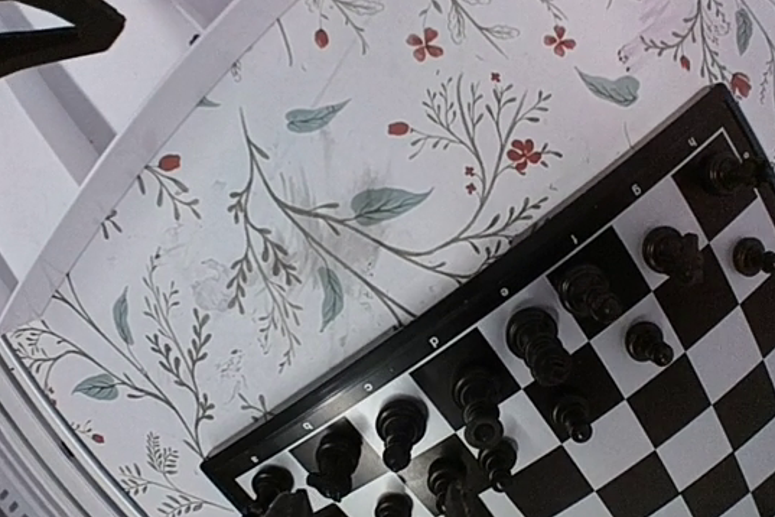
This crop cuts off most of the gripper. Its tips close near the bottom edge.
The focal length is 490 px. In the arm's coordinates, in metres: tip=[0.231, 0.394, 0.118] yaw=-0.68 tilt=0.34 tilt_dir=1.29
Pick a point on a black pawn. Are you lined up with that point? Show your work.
Black pawn: pixel (403, 418)
Where the gripper would land: (407, 367)
Error right in the image ≈ -0.001 m
Error up in the image ≈ -0.018 m
Image right, in the arm's axes = (cos(yaw), sin(yaw)) = (cos(-0.68), sin(-0.68)) = (0.778, -0.629)
Image up, in the arm's axes = (-sin(yaw), cos(yaw)) = (0.629, 0.778)
Move = error right · image right + error up · image up = -0.001 · (0.778, -0.629) + (-0.018) · (0.629, 0.778) = (-0.012, -0.013) m
Target = tip + move = (0.231, 0.394) + (-0.012, -0.013) = (0.219, 0.381) m
Distance to move = √((-0.012)² + (-0.013)²) = 0.018 m
Lined up (within 0.02 m)? 0.018 < 0.02, so yes
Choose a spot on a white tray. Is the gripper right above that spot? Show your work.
White tray: pixel (18, 169)
Where the gripper would land: (407, 367)
Error right in the image ≈ -0.201 m
Error up in the image ≈ 0.090 m
Image right, in the arm's axes = (cos(yaw), sin(yaw)) = (cos(-0.68), sin(-0.68)) = (0.778, -0.629)
Image up, in the arm's axes = (-sin(yaw), cos(yaw)) = (0.629, 0.778)
Move = error right · image right + error up · image up = -0.201 · (0.778, -0.629) + 0.090 · (0.629, 0.778) = (-0.100, 0.196) m
Target = tip + move = (0.231, 0.394) + (-0.100, 0.196) = (0.131, 0.590) m
Distance to move = √((-0.100)² + 0.196²) = 0.220 m
Lined up (within 0.02 m)? 0.220 ≥ 0.02, so no
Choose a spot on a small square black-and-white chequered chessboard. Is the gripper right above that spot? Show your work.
Small square black-and-white chequered chessboard: pixel (705, 454)
Where the gripper would land: (407, 367)
Error right in the image ≈ 0.135 m
Error up in the image ≈ -0.048 m
Image right, in the arm's axes = (cos(yaw), sin(yaw)) = (cos(-0.68), sin(-0.68)) = (0.778, -0.629)
Image up, in the arm's axes = (-sin(yaw), cos(yaw)) = (0.629, 0.778)
Move = error right · image right + error up · image up = 0.135 · (0.778, -0.629) + (-0.048) · (0.629, 0.778) = (0.075, -0.122) m
Target = tip + move = (0.231, 0.394) + (0.075, -0.122) = (0.306, 0.272) m
Distance to move = √(0.075² + (-0.122)²) = 0.143 m
Lined up (within 0.02 m)? 0.143 ≥ 0.02, so no
